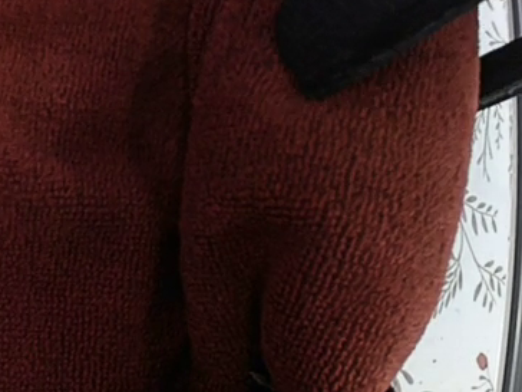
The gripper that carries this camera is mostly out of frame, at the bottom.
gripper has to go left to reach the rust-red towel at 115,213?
yes
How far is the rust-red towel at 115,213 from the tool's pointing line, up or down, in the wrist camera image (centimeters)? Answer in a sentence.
Move 3.7 cm up.
